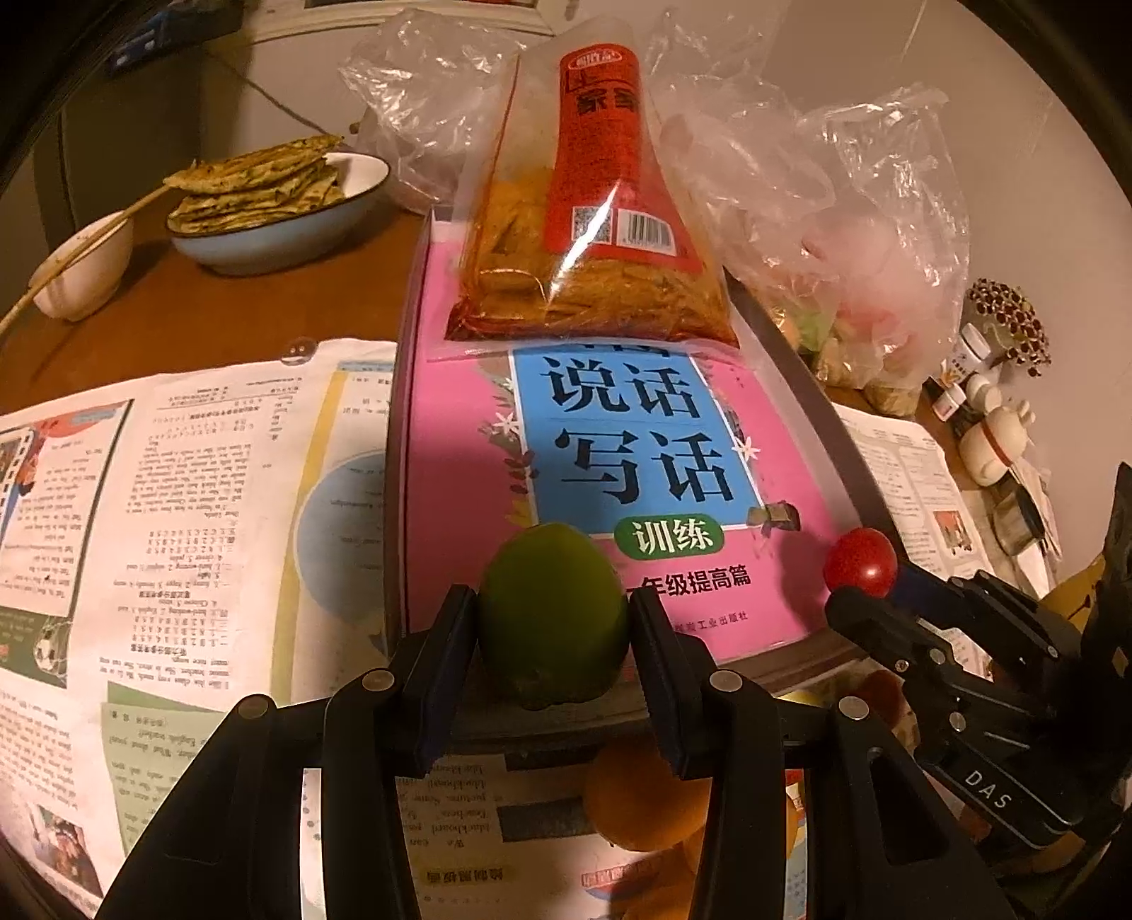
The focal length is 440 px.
Query: Pushing the red tomato @ (862, 560) in a straight line until it touches the green fruit @ (552, 599): which way does the red tomato @ (862, 560) travel in the camera's view, left or right?
Result: Left
Query: If columns are counted from the image's left edge, is the green fruit @ (552, 599)'s column number minus the red tomato @ (862, 560)'s positive or negative?
Result: Negative
